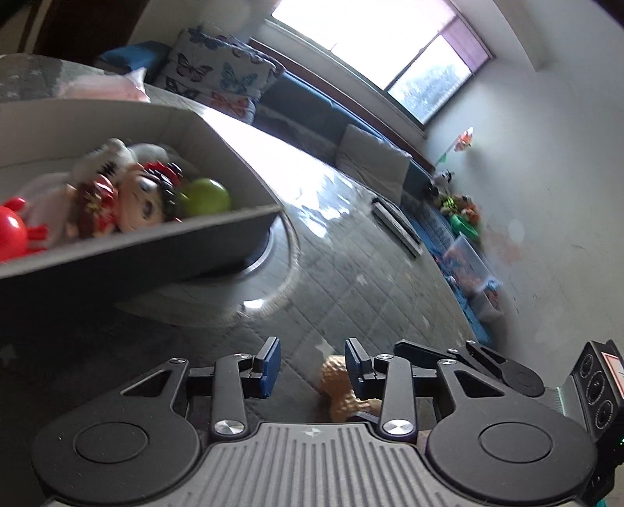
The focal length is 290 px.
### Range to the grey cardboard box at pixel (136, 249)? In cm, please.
Depth: 13.8 centimetres.

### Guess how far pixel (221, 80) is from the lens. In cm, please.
120.8 centimetres from the camera.

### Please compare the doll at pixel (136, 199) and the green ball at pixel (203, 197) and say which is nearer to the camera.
Pretty sure it's the doll.

